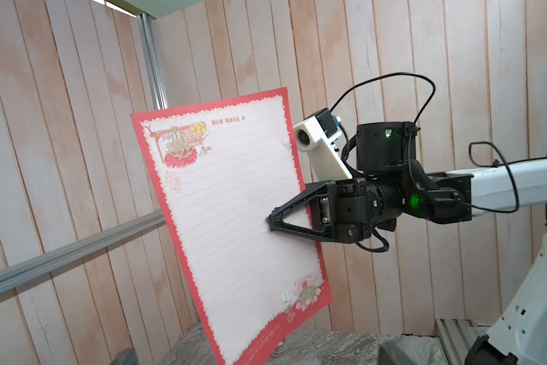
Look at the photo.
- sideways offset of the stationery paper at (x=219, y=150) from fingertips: left 35mm
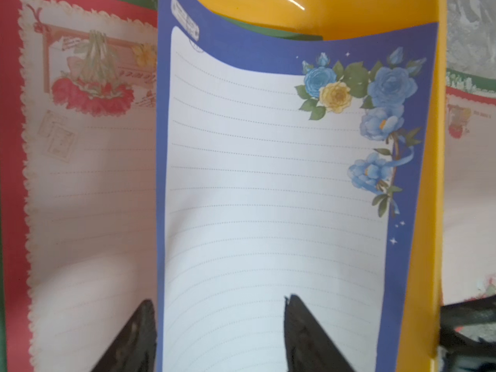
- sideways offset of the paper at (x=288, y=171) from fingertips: right 39mm
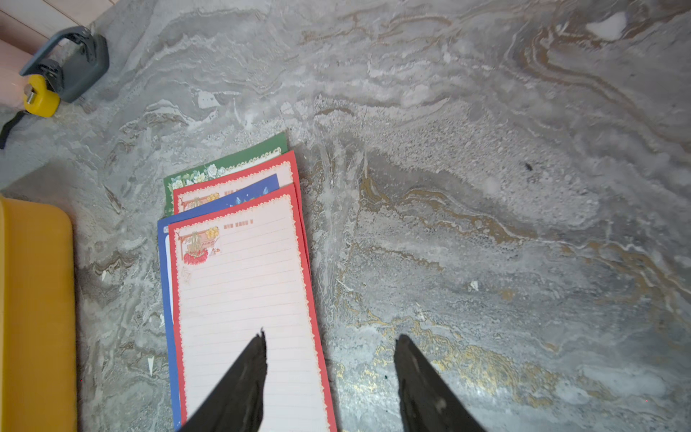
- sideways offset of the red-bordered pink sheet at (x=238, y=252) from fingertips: left 98mm
